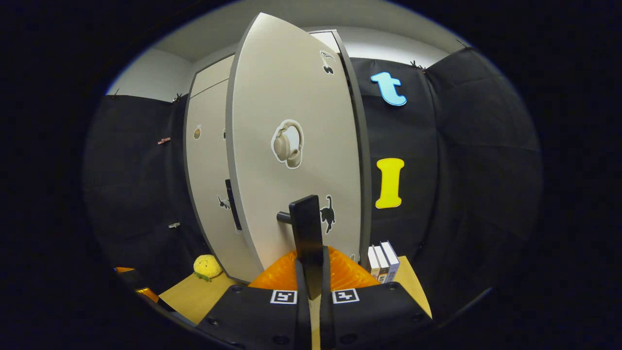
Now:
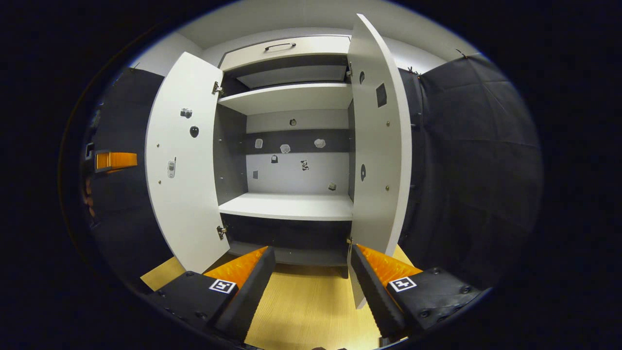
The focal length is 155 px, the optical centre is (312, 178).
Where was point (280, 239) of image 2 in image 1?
hidden
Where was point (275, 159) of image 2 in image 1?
hidden
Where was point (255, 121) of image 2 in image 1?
hidden
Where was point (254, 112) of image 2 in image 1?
hidden
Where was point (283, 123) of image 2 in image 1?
hidden
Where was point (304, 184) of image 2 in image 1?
hidden
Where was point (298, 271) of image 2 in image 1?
hidden
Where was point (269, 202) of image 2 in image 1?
hidden
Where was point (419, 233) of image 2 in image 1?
[433, 246]
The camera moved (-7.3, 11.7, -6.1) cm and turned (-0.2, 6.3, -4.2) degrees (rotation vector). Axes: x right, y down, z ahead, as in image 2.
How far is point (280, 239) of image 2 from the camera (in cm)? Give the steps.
Same point in image 1: hidden, so can't triangulate
Depth ≈ 62.2 cm
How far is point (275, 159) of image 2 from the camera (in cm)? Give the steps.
Same point in image 1: hidden, so can't triangulate
Depth ≈ 74.7 cm
